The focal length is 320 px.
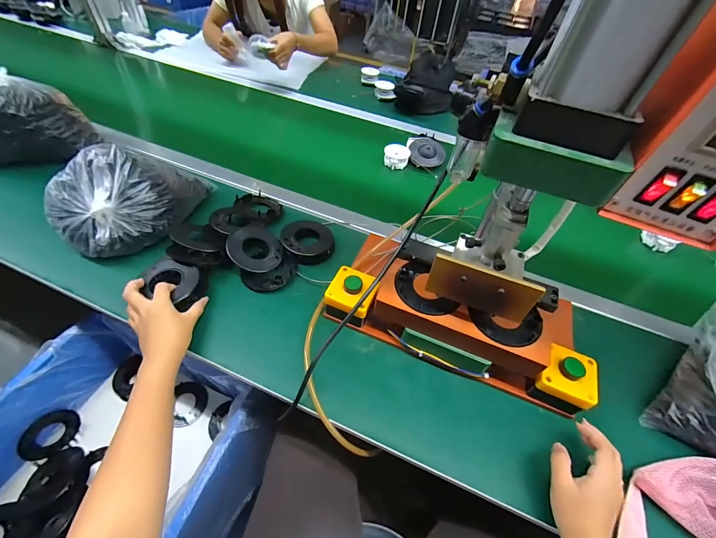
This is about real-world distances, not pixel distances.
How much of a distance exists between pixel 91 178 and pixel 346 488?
645 millimetres

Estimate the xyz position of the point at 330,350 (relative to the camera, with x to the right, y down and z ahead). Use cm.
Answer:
(-4.2, 12.3, 48.0)

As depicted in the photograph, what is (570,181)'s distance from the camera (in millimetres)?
240

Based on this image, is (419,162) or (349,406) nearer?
(349,406)

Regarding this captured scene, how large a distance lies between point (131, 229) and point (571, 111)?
24.18 inches

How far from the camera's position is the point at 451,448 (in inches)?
16.31

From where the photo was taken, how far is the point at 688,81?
0.656 feet

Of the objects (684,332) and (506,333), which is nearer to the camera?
(506,333)

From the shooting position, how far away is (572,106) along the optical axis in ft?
0.720

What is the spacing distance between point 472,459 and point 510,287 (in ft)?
0.757

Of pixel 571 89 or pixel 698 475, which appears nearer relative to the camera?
pixel 571 89

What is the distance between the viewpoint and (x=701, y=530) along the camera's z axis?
364mm

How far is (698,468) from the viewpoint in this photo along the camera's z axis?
391 mm

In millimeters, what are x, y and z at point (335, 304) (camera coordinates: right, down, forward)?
(-34, 54, 476)

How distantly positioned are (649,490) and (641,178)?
15.68 inches

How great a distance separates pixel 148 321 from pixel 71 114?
56.9 cm

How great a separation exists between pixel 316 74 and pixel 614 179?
3.687 feet

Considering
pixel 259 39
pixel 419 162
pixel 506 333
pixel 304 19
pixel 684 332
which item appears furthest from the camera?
pixel 304 19

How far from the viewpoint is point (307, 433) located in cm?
62.0

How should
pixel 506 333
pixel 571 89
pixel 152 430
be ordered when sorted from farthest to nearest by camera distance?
1. pixel 506 333
2. pixel 152 430
3. pixel 571 89

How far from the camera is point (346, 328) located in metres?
0.499

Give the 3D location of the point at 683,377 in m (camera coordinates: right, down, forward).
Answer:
(0.465, 0.155, 0.454)

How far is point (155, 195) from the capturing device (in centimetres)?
54.3
